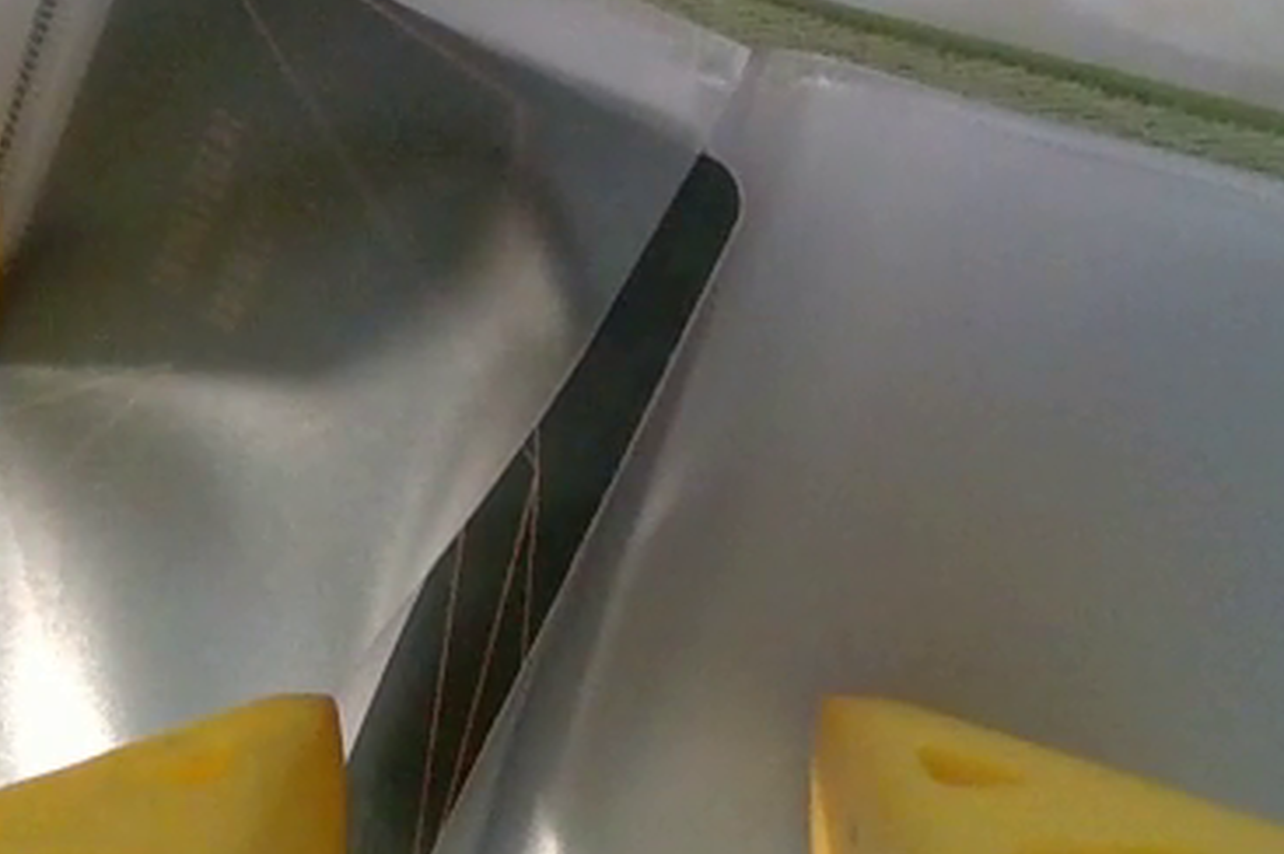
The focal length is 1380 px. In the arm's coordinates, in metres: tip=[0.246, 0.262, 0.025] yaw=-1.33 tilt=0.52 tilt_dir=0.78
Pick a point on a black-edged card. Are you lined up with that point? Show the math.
Black-edged card: at (565, 446)
Going straight down, the gripper lands at: (628, 700)
Gap right in the picture ≈ -0.004 m
Gap up in the picture ≈ 0.020 m
Picture right, in the arm's axes = (cos(yaw), sin(yaw)) = (cos(-1.33), sin(-1.33)) = (0.238, -0.971)
Picture up, in the arm's axes = (-sin(yaw), cos(yaw)) = (0.971, 0.238)
Move = gap right * picture right + gap up * picture up = -0.004 * (0.238, -0.971) + 0.020 * (0.971, 0.238) = (0.018, 0.009) m
Target = tip + move = (0.246, 0.262) + (0.018, 0.009) = (0.264, 0.271) m
Length of the move = sqrt(0.018^2 + 0.009^2) = 0.02012 m
Lined up (within 0.02 m)? 0.02012 >= 0.02, so no
